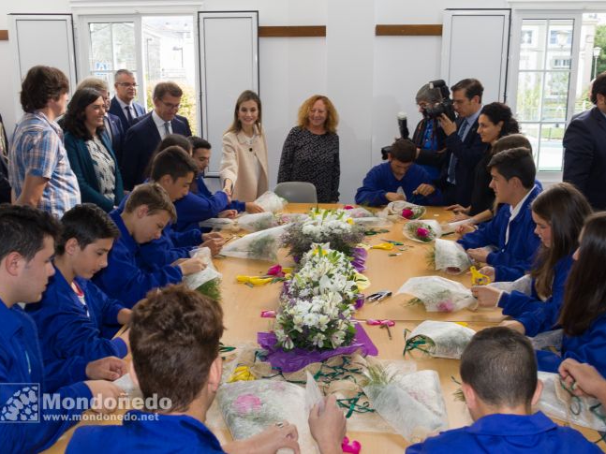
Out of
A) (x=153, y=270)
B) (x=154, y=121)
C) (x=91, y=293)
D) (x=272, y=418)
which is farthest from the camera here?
(x=154, y=121)

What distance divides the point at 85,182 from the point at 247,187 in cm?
154

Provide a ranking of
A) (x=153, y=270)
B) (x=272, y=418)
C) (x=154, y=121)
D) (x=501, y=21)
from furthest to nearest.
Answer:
(x=501, y=21)
(x=154, y=121)
(x=153, y=270)
(x=272, y=418)

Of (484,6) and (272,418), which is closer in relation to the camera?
(272,418)

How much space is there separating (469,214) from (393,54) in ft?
10.6

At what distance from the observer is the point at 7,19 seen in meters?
7.23

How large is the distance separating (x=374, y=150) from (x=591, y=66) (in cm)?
271

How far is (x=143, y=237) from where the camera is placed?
2943 mm

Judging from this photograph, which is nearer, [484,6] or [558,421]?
[558,421]

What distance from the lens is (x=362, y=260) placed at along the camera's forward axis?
338 cm

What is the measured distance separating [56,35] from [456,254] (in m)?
5.87

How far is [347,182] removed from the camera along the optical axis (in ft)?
23.3

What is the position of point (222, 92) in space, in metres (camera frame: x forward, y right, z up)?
(7.10, -0.92, 1.55)

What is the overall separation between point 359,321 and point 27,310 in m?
1.25

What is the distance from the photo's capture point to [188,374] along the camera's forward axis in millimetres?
1308

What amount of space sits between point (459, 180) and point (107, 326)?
3.05m

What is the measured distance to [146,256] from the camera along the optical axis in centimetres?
314

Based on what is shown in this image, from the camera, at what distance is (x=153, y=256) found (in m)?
3.15

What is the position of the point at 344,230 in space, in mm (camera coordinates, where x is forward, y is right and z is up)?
(3285, 219, -20)

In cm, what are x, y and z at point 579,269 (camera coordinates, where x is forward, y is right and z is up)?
(196, 88, -13)

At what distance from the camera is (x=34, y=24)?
716cm

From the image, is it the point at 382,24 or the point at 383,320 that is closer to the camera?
the point at 383,320

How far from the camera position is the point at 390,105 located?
7.10 m
